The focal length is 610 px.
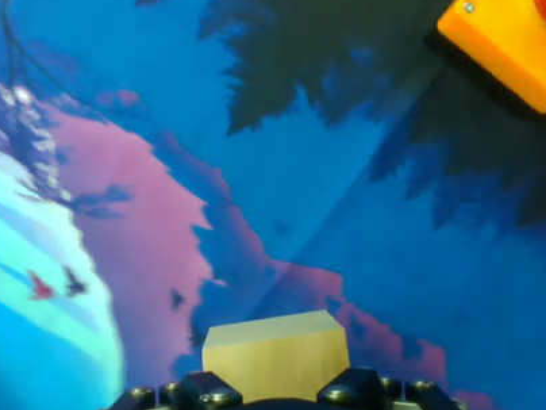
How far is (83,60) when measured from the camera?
0.358m

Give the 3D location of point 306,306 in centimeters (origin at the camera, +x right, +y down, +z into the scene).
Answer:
(2.0, 6.1, 36.5)

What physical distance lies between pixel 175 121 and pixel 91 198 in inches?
2.62

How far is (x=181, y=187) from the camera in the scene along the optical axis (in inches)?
14.24

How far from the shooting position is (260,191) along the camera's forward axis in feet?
1.189

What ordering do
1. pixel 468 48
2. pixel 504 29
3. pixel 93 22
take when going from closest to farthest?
pixel 504 29
pixel 468 48
pixel 93 22

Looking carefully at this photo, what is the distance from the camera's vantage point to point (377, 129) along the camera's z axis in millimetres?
362

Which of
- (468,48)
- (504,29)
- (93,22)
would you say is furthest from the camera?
(93,22)

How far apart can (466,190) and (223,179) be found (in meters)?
0.146

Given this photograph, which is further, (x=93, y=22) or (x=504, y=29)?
(x=93, y=22)

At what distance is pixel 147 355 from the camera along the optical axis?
0.365 metres

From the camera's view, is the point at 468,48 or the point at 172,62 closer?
the point at 468,48

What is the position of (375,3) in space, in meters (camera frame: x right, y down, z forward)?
(0.060, -0.119, 0.360)

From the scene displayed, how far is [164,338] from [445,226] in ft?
0.593

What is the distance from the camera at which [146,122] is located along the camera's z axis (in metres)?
0.360

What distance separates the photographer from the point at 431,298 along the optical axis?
1.199 feet

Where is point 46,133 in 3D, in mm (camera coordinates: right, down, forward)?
(-131, -41, 359)

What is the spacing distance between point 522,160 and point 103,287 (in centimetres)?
26.1

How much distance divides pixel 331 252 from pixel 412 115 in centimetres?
9.5

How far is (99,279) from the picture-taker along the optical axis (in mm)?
363

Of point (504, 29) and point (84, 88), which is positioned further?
point (84, 88)

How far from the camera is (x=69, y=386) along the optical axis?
365 millimetres

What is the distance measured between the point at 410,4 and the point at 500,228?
144 millimetres
